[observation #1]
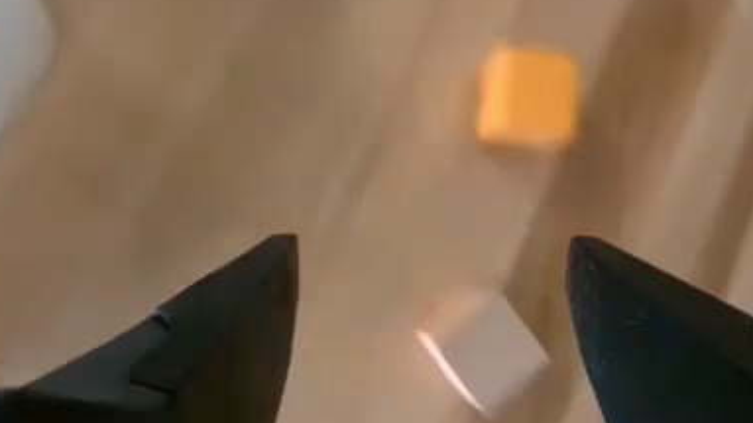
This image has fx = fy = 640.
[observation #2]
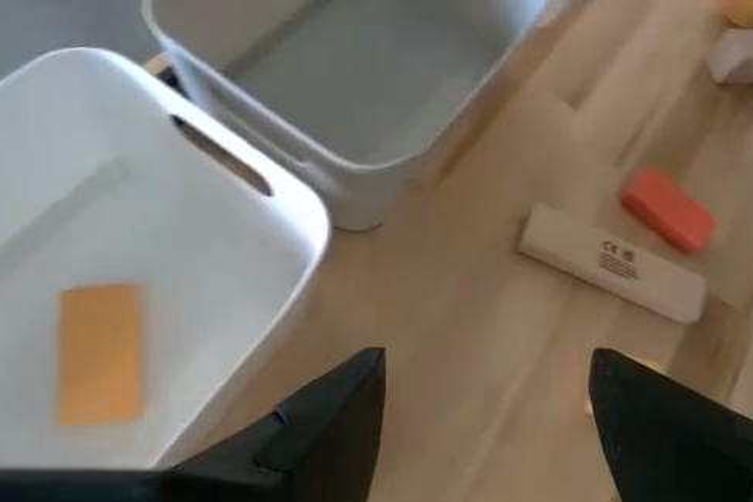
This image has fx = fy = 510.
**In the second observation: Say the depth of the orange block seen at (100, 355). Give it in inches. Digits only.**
9

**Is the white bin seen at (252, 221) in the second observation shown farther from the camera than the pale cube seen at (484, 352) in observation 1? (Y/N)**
Y

